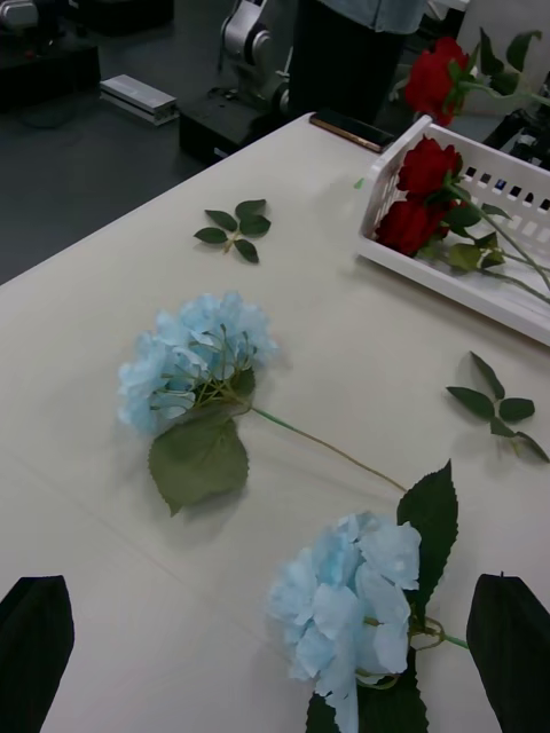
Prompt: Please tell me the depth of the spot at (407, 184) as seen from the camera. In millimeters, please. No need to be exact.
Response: 590 mm

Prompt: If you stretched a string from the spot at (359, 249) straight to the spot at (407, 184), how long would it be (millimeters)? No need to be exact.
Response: 103 mm

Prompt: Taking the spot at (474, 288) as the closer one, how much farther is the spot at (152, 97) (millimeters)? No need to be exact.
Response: 1799 mm

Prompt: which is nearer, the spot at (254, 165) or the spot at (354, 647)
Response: The spot at (354, 647)

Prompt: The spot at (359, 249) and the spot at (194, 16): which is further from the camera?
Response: The spot at (194, 16)

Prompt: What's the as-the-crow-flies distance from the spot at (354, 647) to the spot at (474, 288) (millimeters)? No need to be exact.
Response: 463 mm

